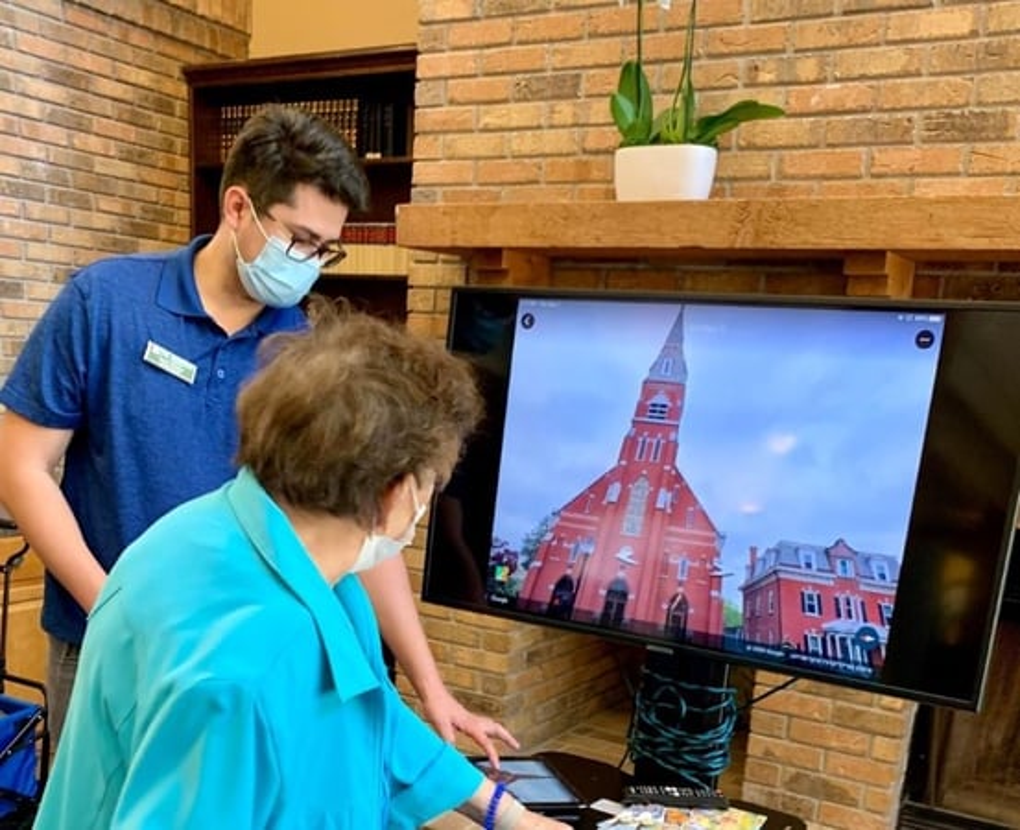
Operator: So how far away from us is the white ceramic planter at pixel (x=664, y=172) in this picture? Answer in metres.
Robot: 3.40
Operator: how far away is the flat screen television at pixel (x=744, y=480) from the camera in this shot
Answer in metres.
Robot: 2.30
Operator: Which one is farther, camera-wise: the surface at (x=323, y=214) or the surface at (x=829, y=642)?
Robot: surface at (x=323, y=214)
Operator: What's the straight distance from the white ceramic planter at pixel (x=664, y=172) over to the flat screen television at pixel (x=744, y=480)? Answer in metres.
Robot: 1.28
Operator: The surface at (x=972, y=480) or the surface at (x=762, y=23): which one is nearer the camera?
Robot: surface at (x=972, y=480)
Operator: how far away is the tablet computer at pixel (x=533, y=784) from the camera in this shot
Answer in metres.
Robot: 2.45
